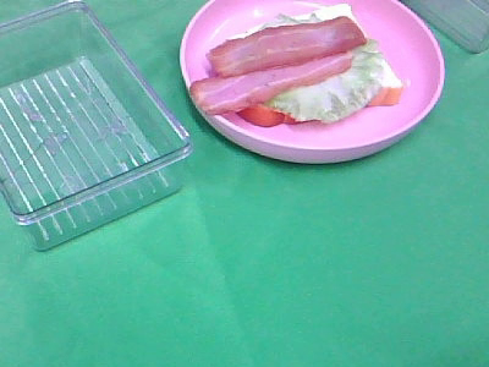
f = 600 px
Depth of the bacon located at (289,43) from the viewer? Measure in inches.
19.4in
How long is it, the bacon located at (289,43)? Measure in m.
0.126m
